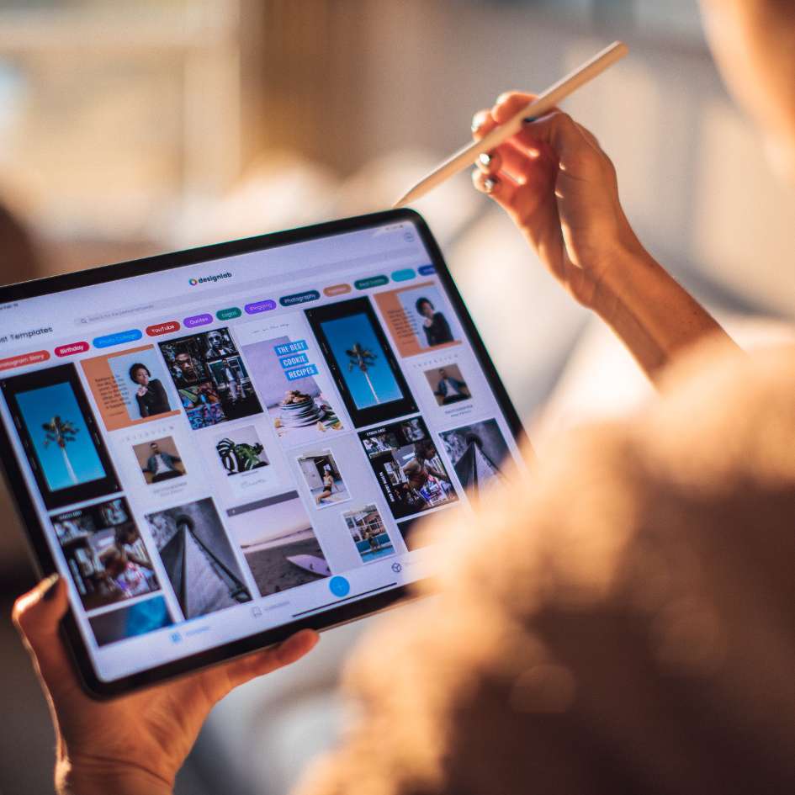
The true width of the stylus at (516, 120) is 0.8 centimetres.
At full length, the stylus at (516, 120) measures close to 16.2 centimetres.
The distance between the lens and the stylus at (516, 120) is 79.0 centimetres.
